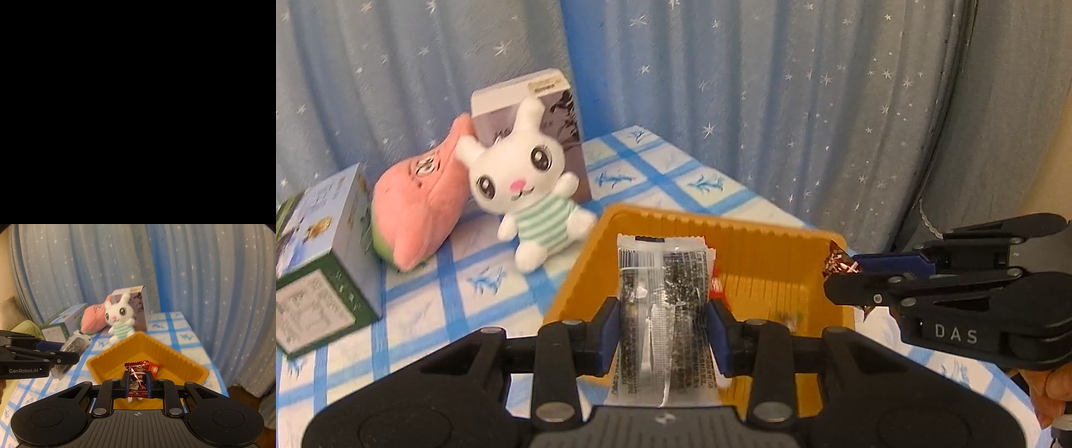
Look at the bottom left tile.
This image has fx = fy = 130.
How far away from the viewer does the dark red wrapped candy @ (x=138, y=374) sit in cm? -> approximately 13.7 centimetres
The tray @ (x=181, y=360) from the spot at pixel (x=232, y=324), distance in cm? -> approximately 55.1 centimetres
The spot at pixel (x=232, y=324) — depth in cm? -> approximately 60.2 centimetres
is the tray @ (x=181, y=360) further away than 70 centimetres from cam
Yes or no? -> no
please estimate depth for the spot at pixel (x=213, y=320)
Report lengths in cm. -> approximately 63.4 centimetres
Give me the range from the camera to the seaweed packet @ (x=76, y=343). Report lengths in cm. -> approximately 18.8 centimetres
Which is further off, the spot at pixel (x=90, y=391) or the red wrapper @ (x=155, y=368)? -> the red wrapper @ (x=155, y=368)
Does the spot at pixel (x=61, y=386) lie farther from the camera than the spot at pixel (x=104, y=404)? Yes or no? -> yes
